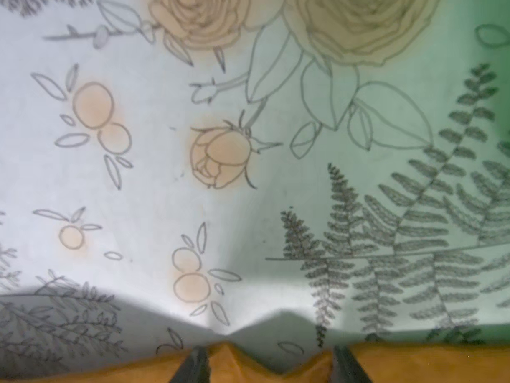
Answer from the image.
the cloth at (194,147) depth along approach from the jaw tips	0.019 m
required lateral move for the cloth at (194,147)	left
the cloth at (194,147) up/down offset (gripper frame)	up: 0.064 m
